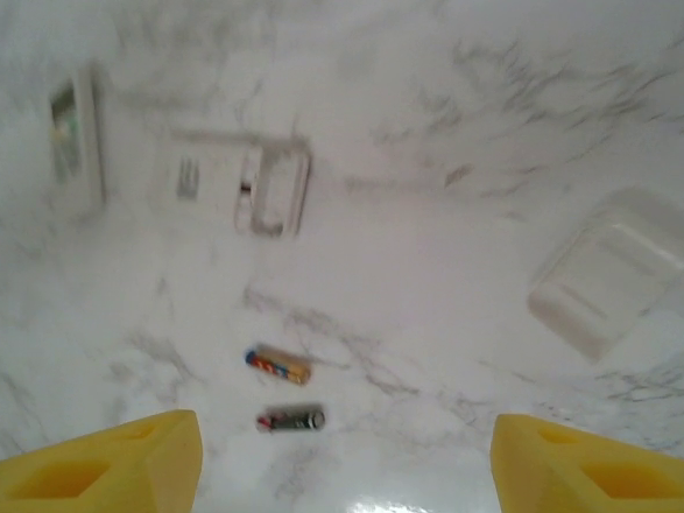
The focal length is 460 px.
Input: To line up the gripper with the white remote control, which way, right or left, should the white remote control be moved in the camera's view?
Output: right
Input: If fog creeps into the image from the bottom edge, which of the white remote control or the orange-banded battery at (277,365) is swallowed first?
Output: the orange-banded battery
